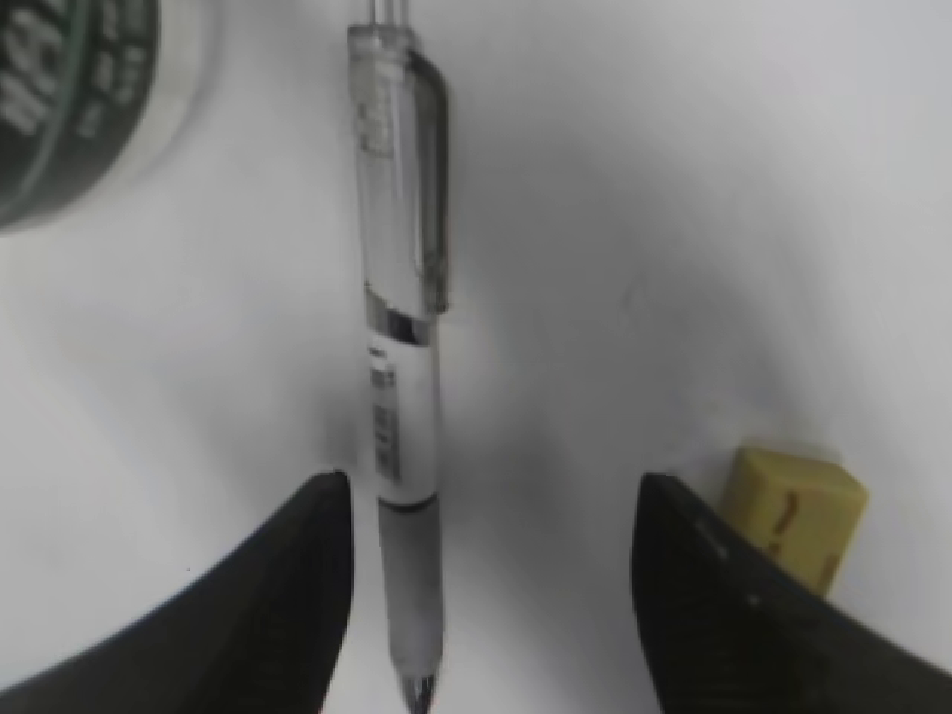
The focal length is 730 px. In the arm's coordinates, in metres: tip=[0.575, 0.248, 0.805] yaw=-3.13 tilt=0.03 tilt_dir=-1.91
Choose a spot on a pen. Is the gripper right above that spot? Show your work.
Pen: pixel (397, 89)
Spot straight below the gripper: (486, 439)
Gap right in the image ≈ -0.015 m
Gap up in the image ≈ 0.067 m
Image right, in the arm's axes = (cos(yaw), sin(yaw)) = (cos(-3.13), sin(-3.13)) = (-1.000, -0.012)
Image up, in the arm's axes = (-sin(yaw), cos(yaw)) = (0.012, -1.000)
Move = gap right · image right + gap up · image up = -0.015 · (-1.000, -0.012) + 0.067 · (0.012, -1.000) = (0.016, -0.067) m
New position = tip + move = (0.575, 0.248) + (0.016, -0.067) = (0.591, 0.181) m
Distance to move = √(0.016² + (-0.067)²) = 0.069 m
Lined up (within 0.02 m)? 0.069 ≥ 0.02, so no
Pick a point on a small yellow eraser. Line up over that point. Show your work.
Small yellow eraser: pixel (798, 506)
Spot straight below the gripper: (486, 439)
Gap right in the image ≈ 0.060 m
Gap up in the image ≈ -0.009 m
Image right, in the arm's axes = (cos(yaw), sin(yaw)) = (cos(-3.13), sin(-3.13)) = (-1.000, -0.012)
Image up, in the arm's axes = (-sin(yaw), cos(yaw)) = (0.012, -1.000)
Move = gap right · image right + gap up · image up = 0.060 · (-1.000, -0.012) + (-0.009) · (0.012, -1.000) = (-0.060, 0.008) m
New position = tip + move = (0.575, 0.248) + (-0.060, 0.008) = (0.515, 0.256) m
Distance to move = √((-0.060)² + 0.008²) = 0.061 m
Already lined up (within 0.02 m)? 0.061 ≥ 0.02, so no
